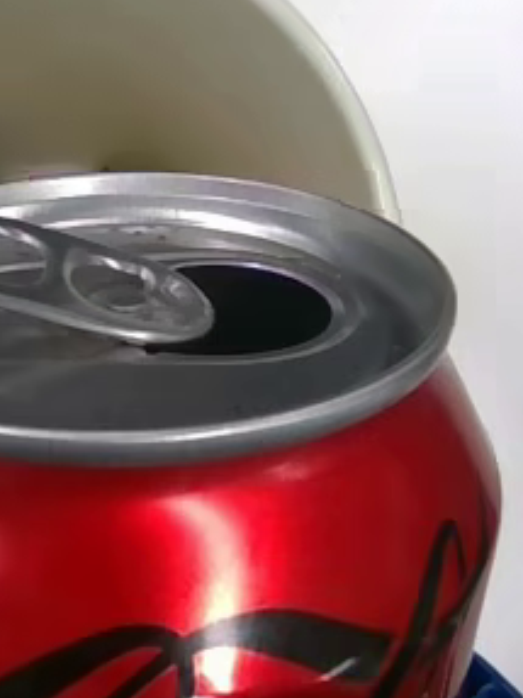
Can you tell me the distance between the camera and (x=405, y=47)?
1.670 ft

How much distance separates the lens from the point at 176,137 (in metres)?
0.336

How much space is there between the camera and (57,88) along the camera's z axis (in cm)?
32.9

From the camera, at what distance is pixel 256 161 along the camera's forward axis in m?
0.311

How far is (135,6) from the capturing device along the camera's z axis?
278 mm

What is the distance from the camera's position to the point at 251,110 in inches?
11.45

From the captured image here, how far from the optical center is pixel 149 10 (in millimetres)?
278

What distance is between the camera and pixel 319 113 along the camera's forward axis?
26.3cm
